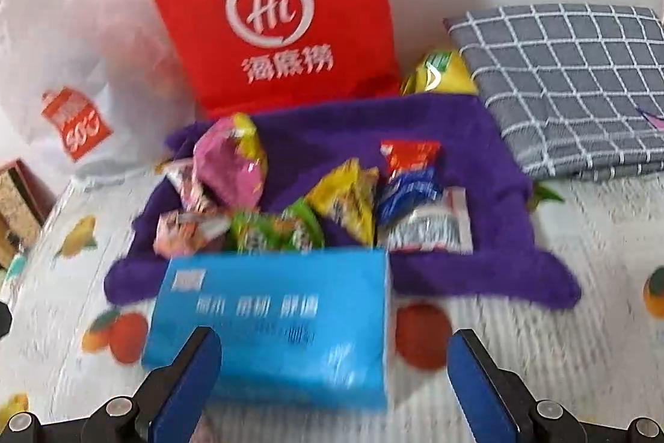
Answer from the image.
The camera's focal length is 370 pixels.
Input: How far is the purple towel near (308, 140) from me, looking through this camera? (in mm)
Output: 392 mm.
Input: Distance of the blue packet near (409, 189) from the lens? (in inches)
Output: 10.6 in.
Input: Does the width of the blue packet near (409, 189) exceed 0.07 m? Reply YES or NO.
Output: NO.
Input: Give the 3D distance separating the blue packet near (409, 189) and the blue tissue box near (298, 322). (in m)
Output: 0.131 m.
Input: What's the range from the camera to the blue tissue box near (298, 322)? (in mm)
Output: 198 mm.
